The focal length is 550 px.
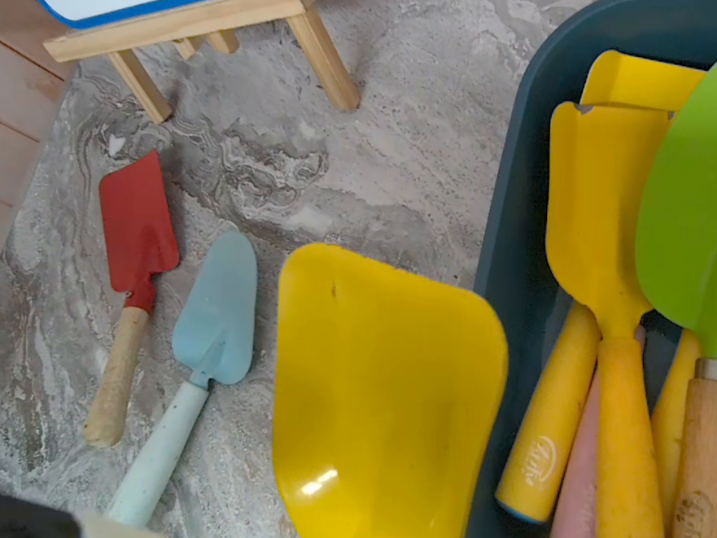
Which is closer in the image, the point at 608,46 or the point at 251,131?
the point at 608,46

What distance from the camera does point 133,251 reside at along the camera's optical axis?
0.440m

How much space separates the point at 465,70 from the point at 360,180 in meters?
0.092

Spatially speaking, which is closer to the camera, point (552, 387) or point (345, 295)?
point (345, 295)

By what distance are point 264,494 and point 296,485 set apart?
8.46 inches

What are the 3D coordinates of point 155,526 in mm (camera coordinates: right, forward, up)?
(-126, 371, -154)

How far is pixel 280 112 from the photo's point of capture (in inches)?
16.13

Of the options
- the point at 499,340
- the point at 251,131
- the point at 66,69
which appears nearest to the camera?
the point at 499,340

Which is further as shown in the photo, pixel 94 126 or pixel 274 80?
pixel 94 126

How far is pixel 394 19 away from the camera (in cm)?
37.5

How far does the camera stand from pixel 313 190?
37.5 centimetres

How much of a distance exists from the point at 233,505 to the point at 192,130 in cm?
26.5

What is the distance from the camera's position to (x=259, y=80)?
430 millimetres

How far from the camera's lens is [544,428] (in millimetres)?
226

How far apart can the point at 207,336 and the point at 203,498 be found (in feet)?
0.310

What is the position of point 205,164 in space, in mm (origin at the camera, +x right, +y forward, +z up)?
(-111, 437, 73)

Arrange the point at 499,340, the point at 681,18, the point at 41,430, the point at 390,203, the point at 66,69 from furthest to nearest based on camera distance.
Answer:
the point at 66,69 → the point at 41,430 → the point at 390,203 → the point at 681,18 → the point at 499,340

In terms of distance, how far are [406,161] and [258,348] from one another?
14.6 cm

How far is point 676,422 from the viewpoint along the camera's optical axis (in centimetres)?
20.1

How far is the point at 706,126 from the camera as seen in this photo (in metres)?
0.198

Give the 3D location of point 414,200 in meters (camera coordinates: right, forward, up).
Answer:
(0.035, 0.330, 0.038)

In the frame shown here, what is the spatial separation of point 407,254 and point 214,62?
0.805 feet

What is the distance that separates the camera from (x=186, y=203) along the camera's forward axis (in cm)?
43.7
